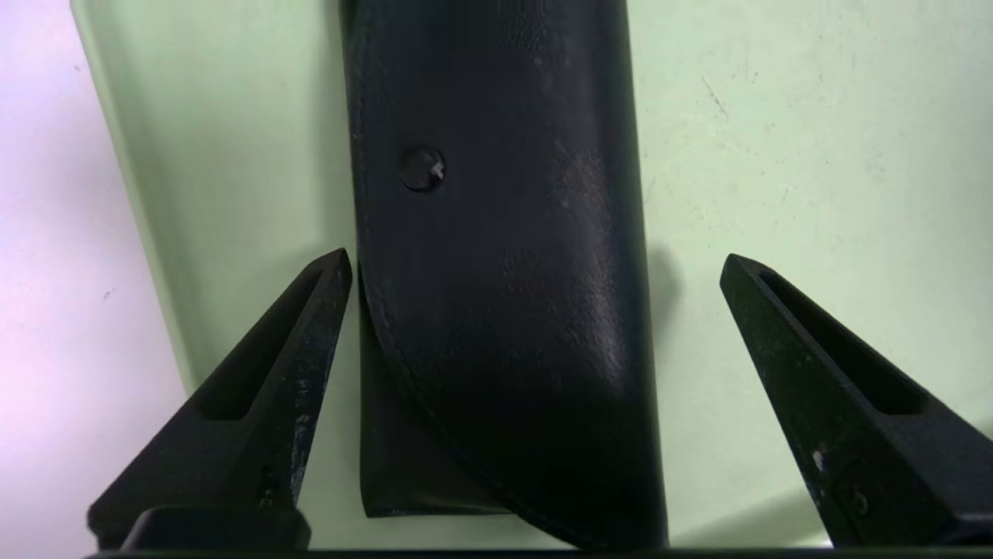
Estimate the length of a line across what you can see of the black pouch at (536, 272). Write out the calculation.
Real size ≈ 5.9 cm
Edge pixels: (361, 278), (646, 269)
Size in the image = √((646 - 361)² + (278 - 269)²) = 285 px
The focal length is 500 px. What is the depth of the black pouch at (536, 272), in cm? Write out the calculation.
Distance = focal length × real size / size in the image = 500 × 5.9 / 285 = 10.4 cm
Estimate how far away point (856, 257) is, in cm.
14.6
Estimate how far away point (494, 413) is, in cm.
9.9
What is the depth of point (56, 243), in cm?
12.7
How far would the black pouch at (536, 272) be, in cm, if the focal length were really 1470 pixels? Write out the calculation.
Distance = focal length × real size / size in the image = 1470 × 5.9 / 285 = 30.4 cm
